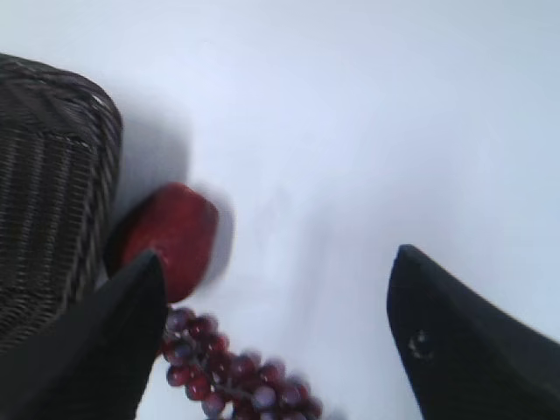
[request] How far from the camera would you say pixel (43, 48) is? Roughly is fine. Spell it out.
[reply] three hundred thirty-nine millimetres
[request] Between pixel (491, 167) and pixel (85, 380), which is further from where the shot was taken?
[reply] pixel (491, 167)
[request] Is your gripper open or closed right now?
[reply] My gripper is open, with a wide gap between its two dark fingers.
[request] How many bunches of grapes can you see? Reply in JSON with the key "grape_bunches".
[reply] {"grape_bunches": 1}
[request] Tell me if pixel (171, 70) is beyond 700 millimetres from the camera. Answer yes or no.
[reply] no
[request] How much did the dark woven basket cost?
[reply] I can't tell the basket's price from what I see.
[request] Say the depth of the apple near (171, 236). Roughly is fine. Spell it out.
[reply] two hundred eighty-one millimetres
